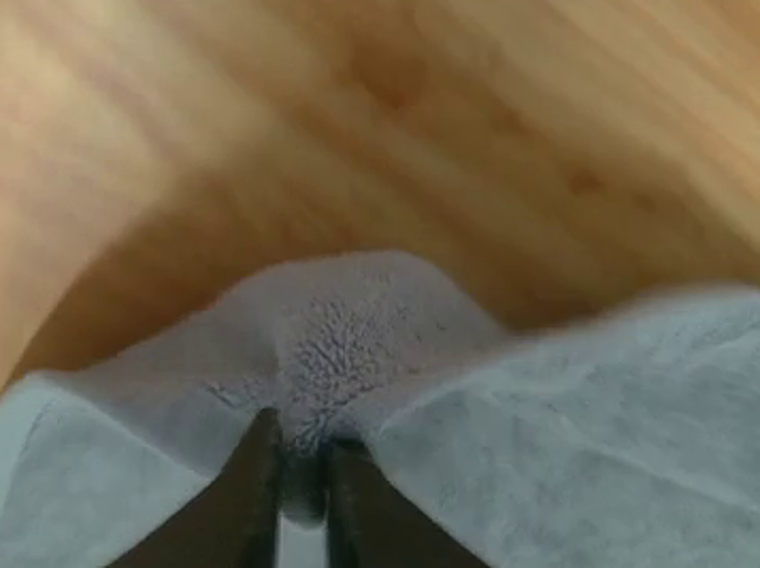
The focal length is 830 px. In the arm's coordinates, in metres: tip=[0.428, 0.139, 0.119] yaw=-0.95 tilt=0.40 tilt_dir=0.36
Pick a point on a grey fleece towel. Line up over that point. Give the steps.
Grey fleece towel: pixel (714, 443)
Spot straight below the gripper: (266, 220)
Offset right in the image ≈ 0.155 m
Offset up in the image ≈ -0.085 m
Image right, in the arm's axes = (cos(yaw), sin(yaw)) = (cos(-0.95), sin(-0.95)) = (0.582, -0.813)
Image up, in the arm's axes = (-sin(yaw), cos(yaw)) = (0.813, 0.582)
Move = offset right × image right + offset up × image up = 0.155 × (0.582, -0.813) + (-0.085) × (0.813, 0.582) = (0.021, -0.175) m
Goal = tip + move = (0.428, 0.139) + (0.021, -0.175) = (0.449, -0.036) m
Distance to move = √(0.021² + (-0.175)²) = 0.176 m
Lined up before the move (within 0.02 m)? 0.176 ≥ 0.02, so no
